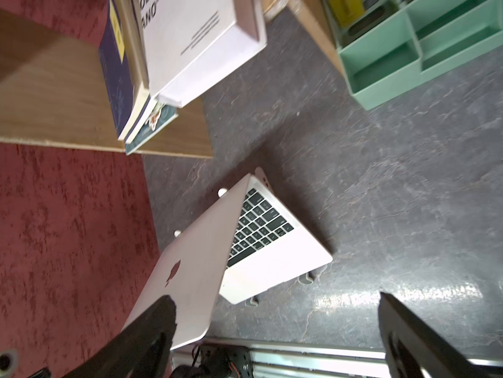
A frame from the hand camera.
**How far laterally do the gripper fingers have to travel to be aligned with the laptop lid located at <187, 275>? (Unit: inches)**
4.4 to the left

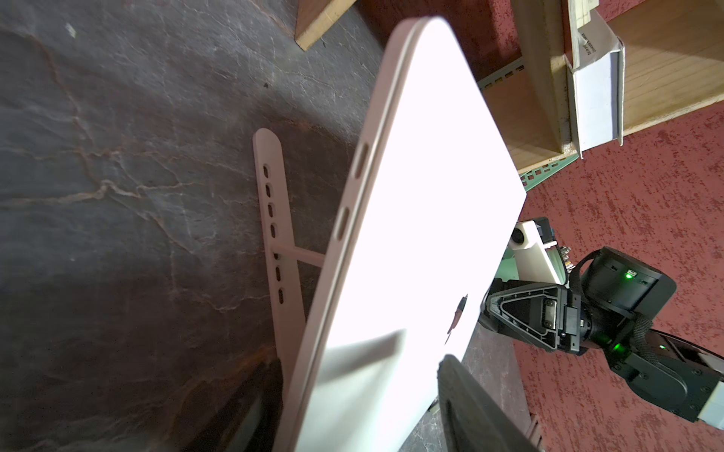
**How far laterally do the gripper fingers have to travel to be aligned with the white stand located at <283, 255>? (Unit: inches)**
2.0 to the left

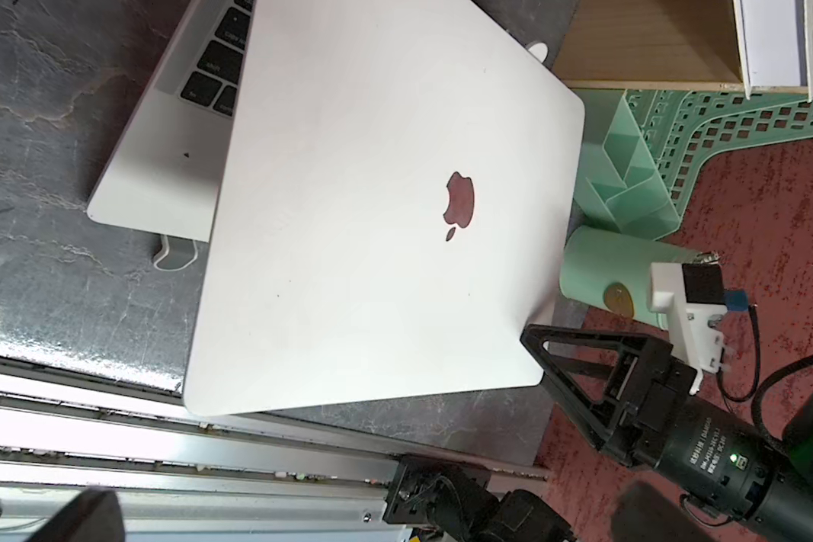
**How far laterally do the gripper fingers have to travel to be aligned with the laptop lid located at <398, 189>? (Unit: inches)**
0.7 to the right

